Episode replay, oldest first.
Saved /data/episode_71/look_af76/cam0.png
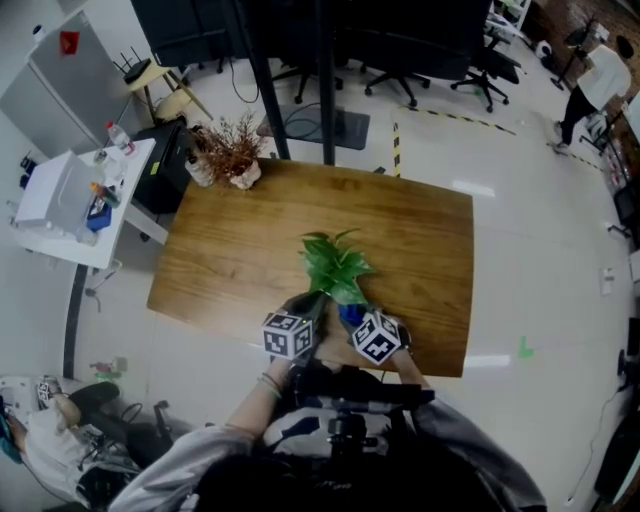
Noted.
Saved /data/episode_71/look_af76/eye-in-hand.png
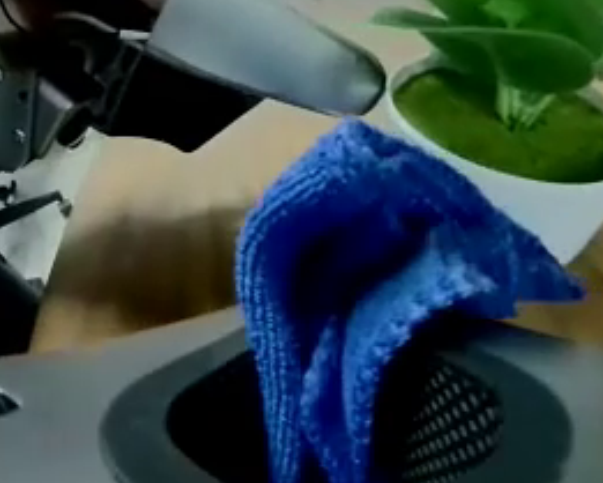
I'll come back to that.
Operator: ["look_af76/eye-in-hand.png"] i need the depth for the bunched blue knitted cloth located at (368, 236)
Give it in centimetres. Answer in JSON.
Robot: {"estimate_cm": 8.0}
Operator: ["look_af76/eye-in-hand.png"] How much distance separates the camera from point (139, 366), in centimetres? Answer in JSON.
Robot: {"estimate_cm": 7.4}
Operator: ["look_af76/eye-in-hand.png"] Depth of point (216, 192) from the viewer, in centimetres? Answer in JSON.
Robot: {"estimate_cm": 21.4}
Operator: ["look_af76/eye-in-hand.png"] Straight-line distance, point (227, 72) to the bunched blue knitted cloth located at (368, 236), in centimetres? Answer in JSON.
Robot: {"estimate_cm": 6.3}
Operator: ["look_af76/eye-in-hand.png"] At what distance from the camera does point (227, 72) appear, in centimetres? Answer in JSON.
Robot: {"estimate_cm": 9.4}
